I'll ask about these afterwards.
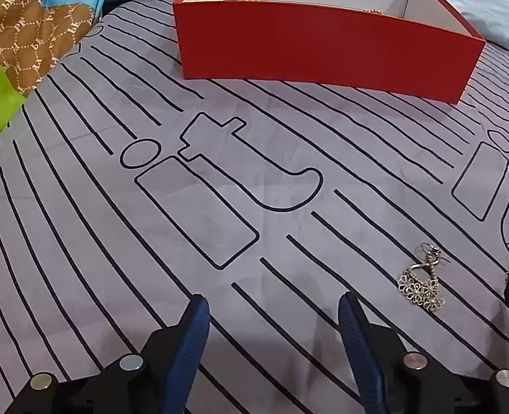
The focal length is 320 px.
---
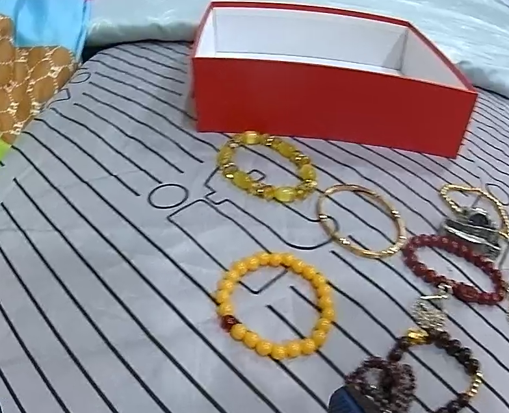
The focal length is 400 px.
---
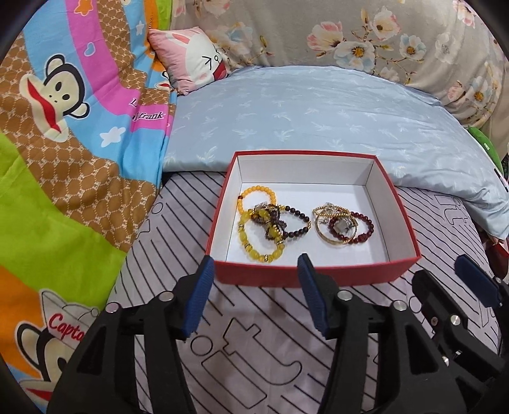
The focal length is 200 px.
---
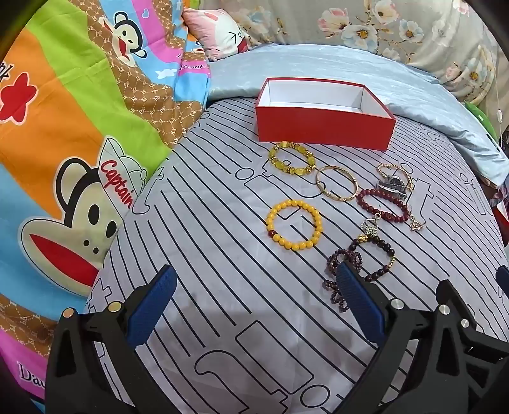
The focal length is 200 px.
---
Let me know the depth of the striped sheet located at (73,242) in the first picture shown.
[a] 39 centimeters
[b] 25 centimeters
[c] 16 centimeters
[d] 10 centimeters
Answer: c
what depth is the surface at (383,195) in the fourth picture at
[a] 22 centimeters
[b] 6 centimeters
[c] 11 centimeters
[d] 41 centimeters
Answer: a
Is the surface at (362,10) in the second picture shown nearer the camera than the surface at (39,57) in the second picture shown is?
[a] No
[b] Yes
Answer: a
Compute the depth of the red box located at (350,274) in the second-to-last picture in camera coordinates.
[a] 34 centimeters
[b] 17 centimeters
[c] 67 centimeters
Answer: b
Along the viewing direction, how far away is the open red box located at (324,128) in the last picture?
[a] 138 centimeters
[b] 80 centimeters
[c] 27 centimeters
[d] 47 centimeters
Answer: c
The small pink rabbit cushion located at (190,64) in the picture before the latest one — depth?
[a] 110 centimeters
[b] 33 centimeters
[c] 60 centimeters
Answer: c
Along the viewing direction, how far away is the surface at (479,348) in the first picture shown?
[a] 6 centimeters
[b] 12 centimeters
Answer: b
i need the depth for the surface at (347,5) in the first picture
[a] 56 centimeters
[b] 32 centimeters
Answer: b
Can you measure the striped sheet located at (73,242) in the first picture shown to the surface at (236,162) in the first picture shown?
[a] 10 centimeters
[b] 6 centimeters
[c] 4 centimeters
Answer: a
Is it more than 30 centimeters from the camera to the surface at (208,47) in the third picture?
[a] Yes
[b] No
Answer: a
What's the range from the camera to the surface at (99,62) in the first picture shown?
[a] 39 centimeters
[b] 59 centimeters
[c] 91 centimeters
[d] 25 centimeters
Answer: d
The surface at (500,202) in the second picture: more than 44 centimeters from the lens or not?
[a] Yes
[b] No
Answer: b
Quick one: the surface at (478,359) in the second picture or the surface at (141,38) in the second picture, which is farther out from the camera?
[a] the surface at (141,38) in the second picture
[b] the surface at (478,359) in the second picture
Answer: a
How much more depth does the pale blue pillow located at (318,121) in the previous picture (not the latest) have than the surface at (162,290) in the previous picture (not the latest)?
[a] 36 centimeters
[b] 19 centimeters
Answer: b
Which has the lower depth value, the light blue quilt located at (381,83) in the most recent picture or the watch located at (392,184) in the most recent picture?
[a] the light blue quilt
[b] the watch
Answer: b
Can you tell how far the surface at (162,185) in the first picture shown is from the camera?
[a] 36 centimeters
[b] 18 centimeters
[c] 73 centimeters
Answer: b
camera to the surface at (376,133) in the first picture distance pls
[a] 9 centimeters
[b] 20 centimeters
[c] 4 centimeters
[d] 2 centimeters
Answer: b
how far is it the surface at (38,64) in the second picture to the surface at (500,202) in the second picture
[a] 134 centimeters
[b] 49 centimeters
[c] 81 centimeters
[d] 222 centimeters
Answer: b
